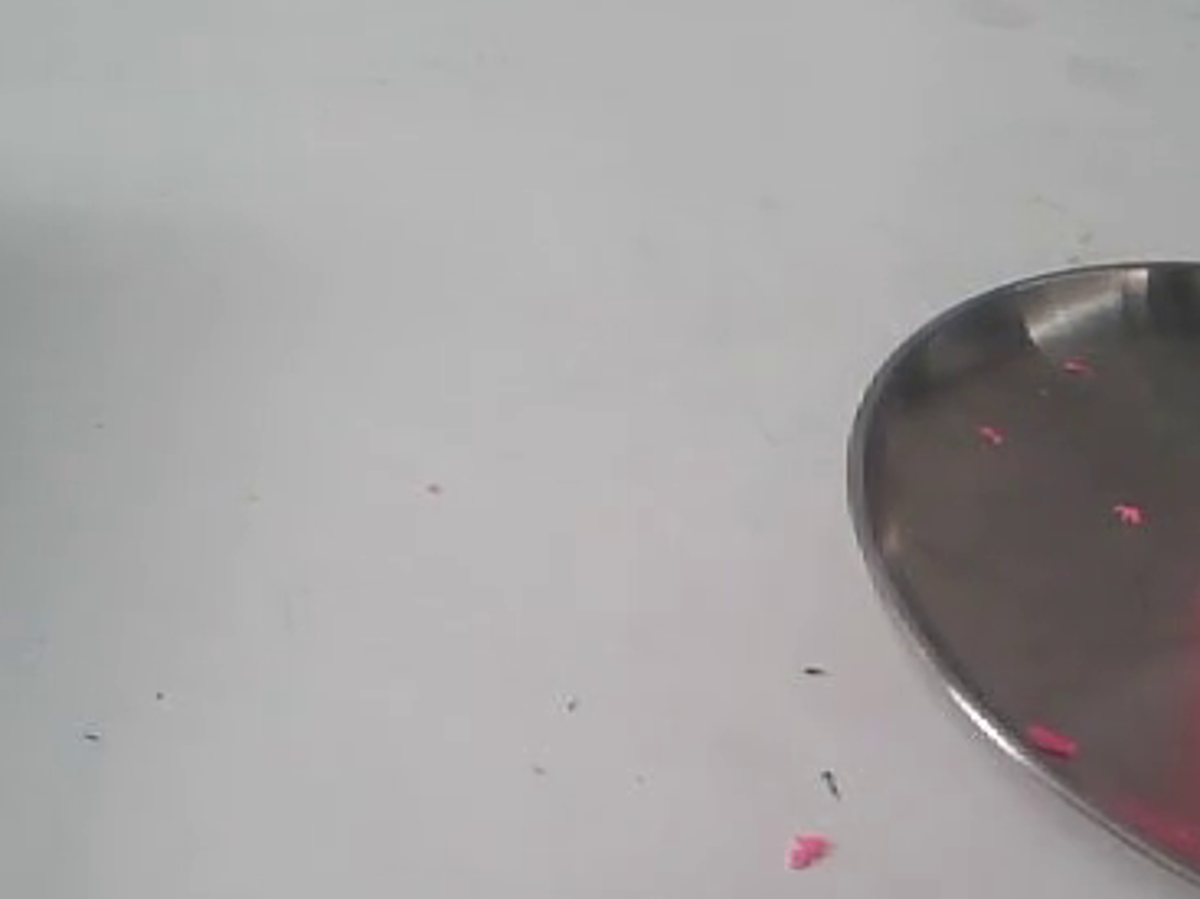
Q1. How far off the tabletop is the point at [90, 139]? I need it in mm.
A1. It's 0 mm up.

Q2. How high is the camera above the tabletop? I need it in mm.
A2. The camera is at 226 mm.

